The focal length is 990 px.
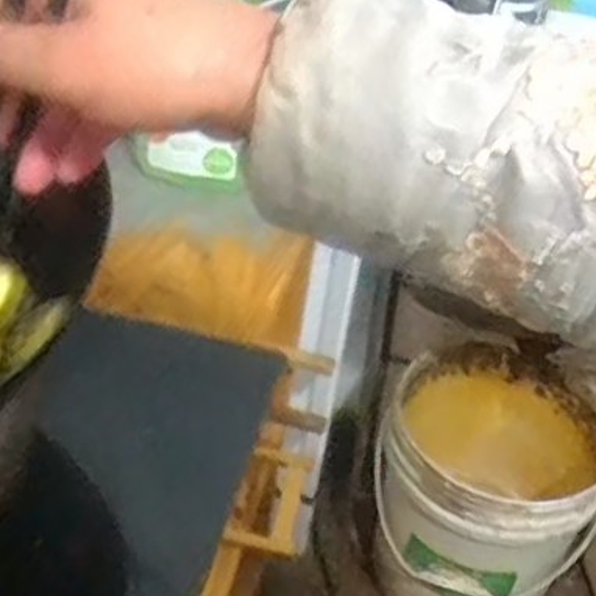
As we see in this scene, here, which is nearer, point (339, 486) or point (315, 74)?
point (315, 74)

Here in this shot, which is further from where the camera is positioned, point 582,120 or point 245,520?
point 245,520

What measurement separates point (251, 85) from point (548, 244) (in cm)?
11.3

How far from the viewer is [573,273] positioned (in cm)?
33.4

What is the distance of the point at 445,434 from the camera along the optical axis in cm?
171.2

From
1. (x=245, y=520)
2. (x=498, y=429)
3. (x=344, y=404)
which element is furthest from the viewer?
(x=498, y=429)

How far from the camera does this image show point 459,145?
319 mm

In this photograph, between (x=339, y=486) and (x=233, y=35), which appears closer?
(x=233, y=35)

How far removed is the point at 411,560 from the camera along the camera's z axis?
142.5 centimetres

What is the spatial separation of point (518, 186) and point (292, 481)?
75.1 cm

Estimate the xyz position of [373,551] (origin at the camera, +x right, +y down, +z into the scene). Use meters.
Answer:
(0.116, 0.388, 1.531)

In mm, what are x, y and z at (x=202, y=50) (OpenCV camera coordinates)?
(-33, -85, 338)

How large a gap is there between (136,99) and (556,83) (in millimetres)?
143

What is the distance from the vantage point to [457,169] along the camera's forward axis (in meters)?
0.322

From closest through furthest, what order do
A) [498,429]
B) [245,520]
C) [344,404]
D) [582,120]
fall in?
[582,120] < [245,520] < [344,404] < [498,429]

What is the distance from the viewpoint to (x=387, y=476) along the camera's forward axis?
1.360m

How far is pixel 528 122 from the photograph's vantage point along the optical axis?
1.046 ft

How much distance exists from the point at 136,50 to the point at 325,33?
0.222ft

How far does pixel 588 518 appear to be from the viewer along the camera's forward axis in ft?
4.423

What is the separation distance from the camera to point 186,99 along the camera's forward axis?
34.2cm

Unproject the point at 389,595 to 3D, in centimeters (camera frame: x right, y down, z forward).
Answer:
(13.9, 45.2, 152.3)

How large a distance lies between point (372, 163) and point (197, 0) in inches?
3.55

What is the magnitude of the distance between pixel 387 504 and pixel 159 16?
1.129m
